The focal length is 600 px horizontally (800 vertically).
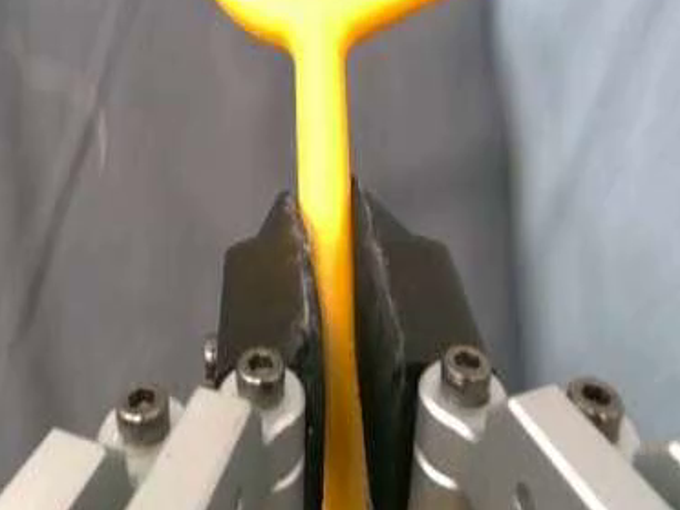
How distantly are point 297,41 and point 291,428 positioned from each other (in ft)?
0.253

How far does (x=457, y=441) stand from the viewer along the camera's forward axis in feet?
0.283

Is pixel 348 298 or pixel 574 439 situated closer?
pixel 574 439

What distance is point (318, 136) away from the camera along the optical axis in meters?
0.129

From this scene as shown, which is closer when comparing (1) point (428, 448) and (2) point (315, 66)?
(1) point (428, 448)

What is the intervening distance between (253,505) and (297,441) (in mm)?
10

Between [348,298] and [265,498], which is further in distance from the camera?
[348,298]

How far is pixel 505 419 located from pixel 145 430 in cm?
4.8

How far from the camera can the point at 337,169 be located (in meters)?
0.128

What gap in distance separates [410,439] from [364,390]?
0.048 feet

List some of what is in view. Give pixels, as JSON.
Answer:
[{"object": "hanger", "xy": [309, 145]}]

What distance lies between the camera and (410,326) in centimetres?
9.9

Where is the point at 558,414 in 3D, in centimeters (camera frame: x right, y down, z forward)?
(2.7, 1.5, 7.7)

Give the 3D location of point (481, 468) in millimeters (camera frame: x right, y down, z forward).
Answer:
(19, 22, 84)

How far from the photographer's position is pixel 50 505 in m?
0.066

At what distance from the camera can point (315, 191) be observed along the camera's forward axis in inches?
4.97

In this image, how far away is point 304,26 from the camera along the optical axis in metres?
0.137

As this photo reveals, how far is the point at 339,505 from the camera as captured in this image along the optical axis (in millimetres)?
117
